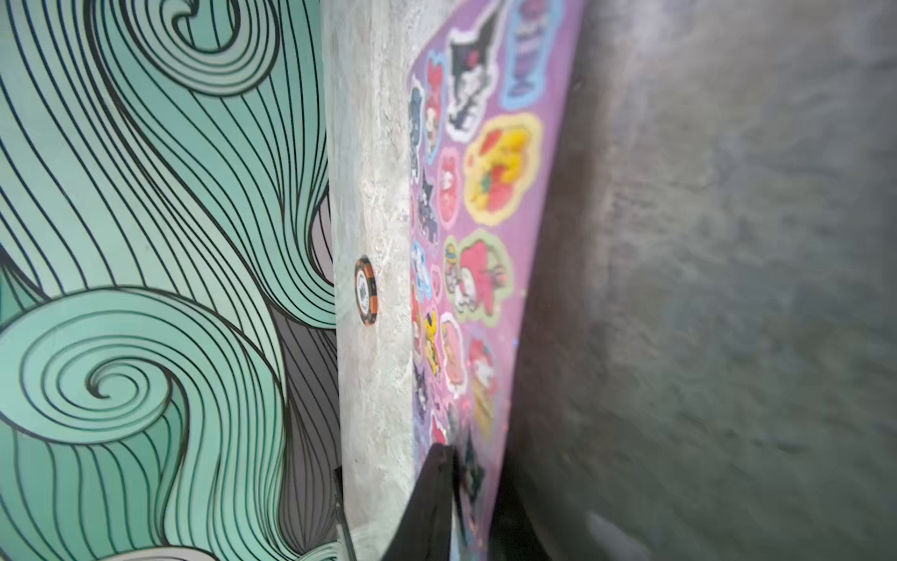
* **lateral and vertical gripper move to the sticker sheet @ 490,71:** Right by 0.006 metres, up by 0.094 metres
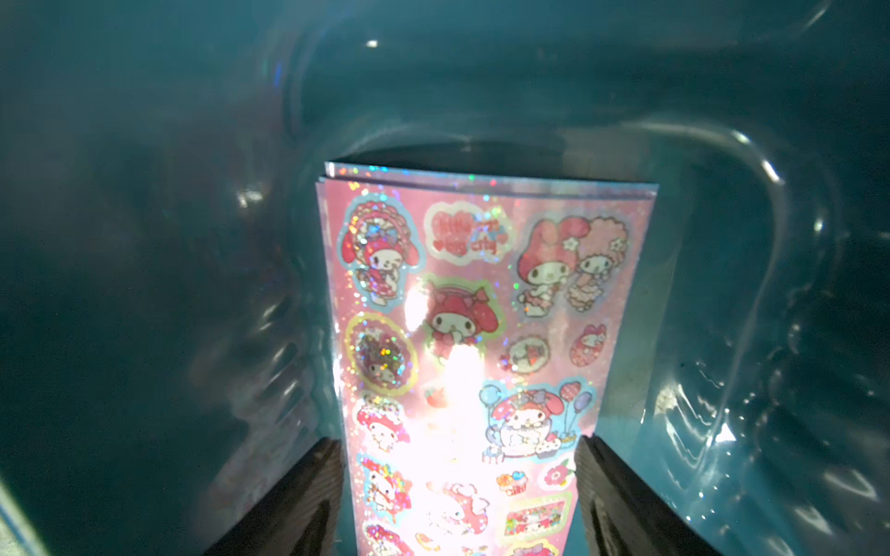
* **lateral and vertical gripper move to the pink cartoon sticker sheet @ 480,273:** Right by 0.007 metres, up by 0.048 metres
